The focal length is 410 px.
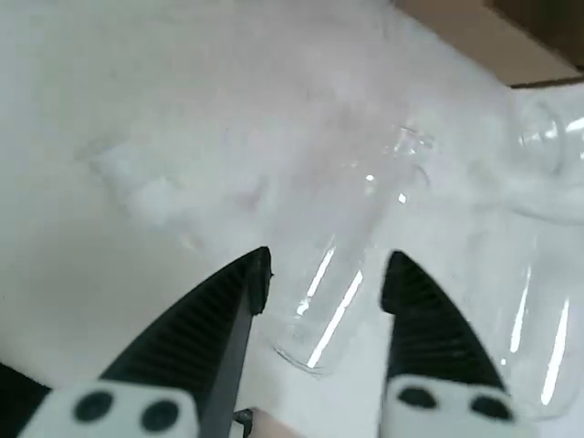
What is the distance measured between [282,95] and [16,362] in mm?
194

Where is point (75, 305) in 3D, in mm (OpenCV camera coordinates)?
(-112, 43, 206)

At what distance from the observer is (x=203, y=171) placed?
194mm

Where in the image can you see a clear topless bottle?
(342, 275)

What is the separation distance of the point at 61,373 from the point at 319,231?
154 mm

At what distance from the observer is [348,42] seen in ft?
0.596

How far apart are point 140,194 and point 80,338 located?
0.082 meters

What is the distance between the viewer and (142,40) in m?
0.181

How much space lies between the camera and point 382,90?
0.187 meters

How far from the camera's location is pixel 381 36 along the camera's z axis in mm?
181

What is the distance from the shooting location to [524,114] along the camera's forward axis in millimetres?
190

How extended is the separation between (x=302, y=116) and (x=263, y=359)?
0.124 metres

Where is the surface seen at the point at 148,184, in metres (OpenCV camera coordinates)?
(-0.072, -0.016, 0.195)

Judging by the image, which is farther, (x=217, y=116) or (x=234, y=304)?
(x=217, y=116)

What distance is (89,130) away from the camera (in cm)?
18.9

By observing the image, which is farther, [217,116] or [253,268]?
[217,116]

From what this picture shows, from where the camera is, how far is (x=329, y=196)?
19.9 centimetres
